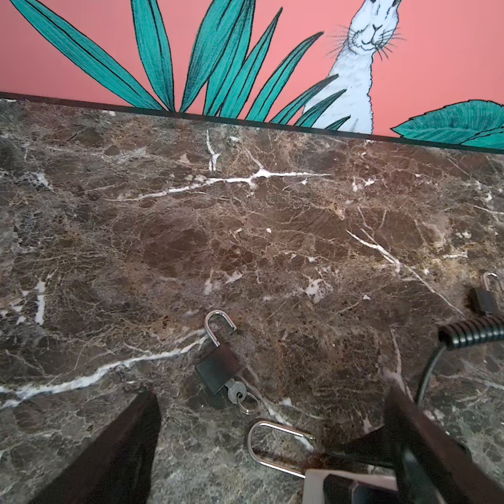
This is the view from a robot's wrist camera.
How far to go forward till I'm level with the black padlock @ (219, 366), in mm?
That'd be 118 millimetres.

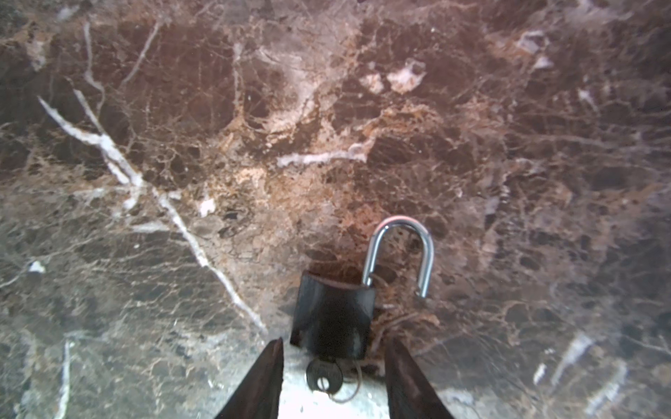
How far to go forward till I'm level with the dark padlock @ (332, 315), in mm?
That'd be 7 millimetres.

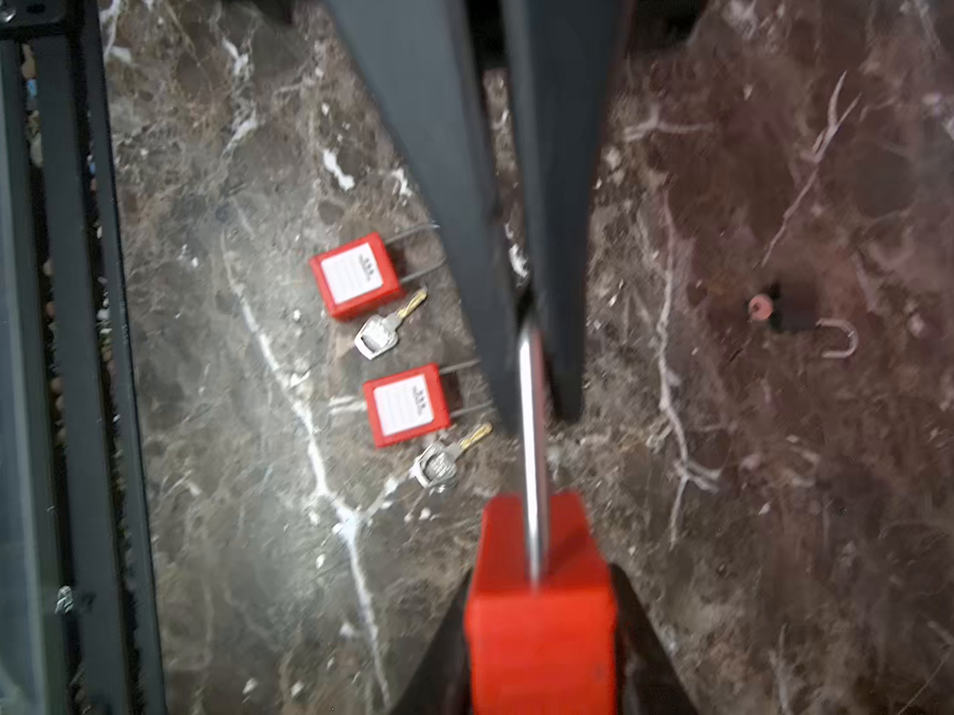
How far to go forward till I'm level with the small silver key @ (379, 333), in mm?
That'd be 199 millimetres.

